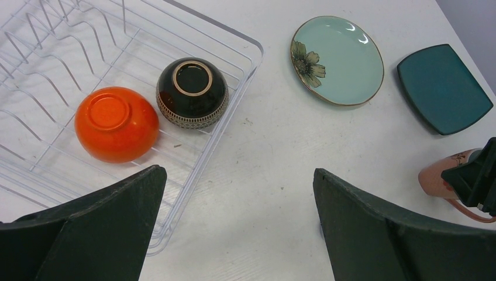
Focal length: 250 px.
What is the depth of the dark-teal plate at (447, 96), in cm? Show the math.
True size ~ 18.7 cm
Opposite edges: (414, 52), (468, 126)
Apparent size = sqrt((468 - 414)**2 + (126 - 52)**2) = 92 px
Depth = focal length * true size / apparent size = 250 * 18.7 / 92 = 50.8 cm
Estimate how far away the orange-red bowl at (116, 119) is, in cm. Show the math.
True size ~ 10.1 cm
Opposite edges: (116, 86), (116, 162)
Apparent size = 162 - 86 = 76 px
Depth = focal length * true size / apparent size = 250 * 10.1 / 76 = 33.2 cm
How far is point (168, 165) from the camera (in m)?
0.40
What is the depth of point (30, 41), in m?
0.41
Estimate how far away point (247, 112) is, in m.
0.45
